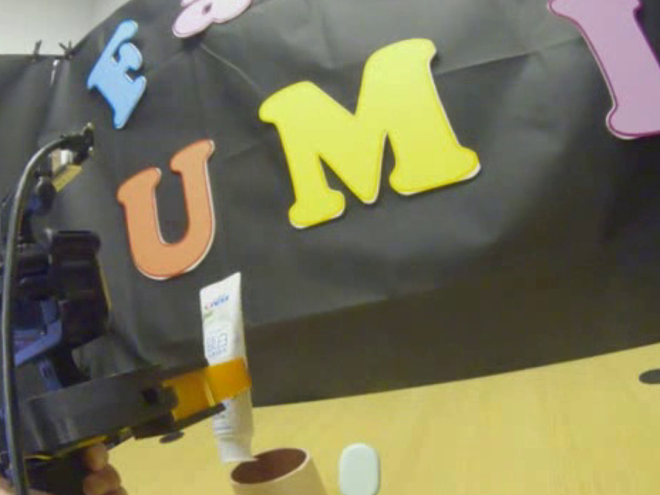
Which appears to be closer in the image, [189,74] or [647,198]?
[647,198]

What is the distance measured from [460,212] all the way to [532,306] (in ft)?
0.653

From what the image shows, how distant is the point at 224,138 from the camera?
927 mm

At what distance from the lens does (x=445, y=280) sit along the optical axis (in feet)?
2.316

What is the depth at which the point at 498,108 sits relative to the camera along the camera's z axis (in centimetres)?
65.1

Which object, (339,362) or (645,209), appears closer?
(645,209)

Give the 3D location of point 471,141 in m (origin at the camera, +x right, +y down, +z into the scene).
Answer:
(0.213, -0.195, 0.674)

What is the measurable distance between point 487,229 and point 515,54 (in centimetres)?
33.5

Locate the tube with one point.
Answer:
[224,346]

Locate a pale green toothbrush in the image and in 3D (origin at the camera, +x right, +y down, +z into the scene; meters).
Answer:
[360, 481], at (0.009, 0.085, 0.129)

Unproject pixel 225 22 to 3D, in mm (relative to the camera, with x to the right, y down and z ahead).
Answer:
(-252, -618, 943)

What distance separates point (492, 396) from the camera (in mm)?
589

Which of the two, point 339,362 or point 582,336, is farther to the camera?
point 339,362

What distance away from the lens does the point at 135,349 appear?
1076 mm

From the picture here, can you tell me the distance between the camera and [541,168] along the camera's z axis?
0.620 metres

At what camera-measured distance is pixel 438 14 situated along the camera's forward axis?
70.0 centimetres

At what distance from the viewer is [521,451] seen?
0.396 meters

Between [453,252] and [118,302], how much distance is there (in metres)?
0.859

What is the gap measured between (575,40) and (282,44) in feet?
1.818
